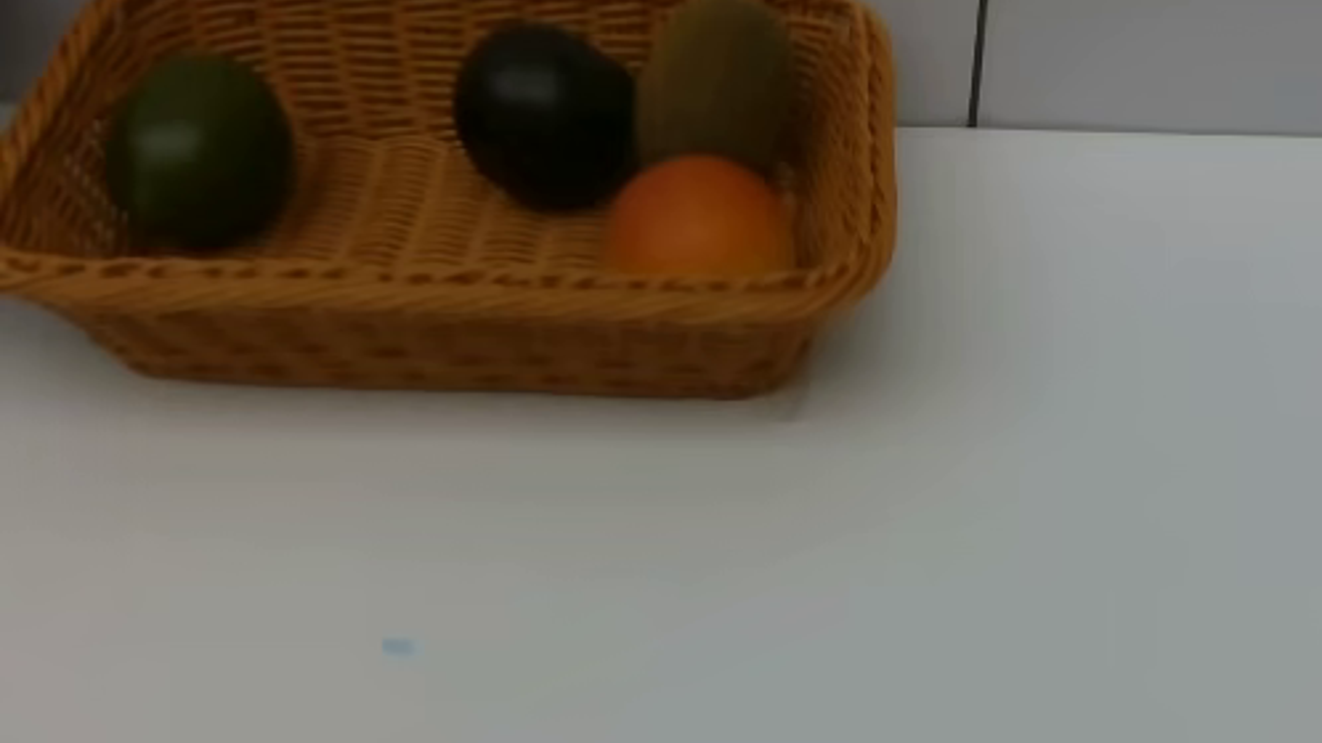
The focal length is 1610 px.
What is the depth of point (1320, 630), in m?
0.506
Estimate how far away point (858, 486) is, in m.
0.542
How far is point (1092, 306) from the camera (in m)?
0.616
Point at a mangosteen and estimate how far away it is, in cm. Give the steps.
Position in the image: (545, 112)
Edge pixels: (545, 25), (545, 210)
Apparent size = 210 - 25 = 185 px
Real size ≈ 6.8 cm
Depth = focal length × real size / apparent size = 1610 × 6.8 / 185 = 59.2 cm
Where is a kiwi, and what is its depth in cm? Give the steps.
Position in the image: (712, 75)
Edge pixels: (641, 72), (794, 86)
Apparent size = √((794 - 641)² + (86 - 72)²) = 154 px
Real size ≈ 5.9 cm
Depth = focal length × real size / apparent size = 1610 × 5.9 / 154 = 61.7 cm
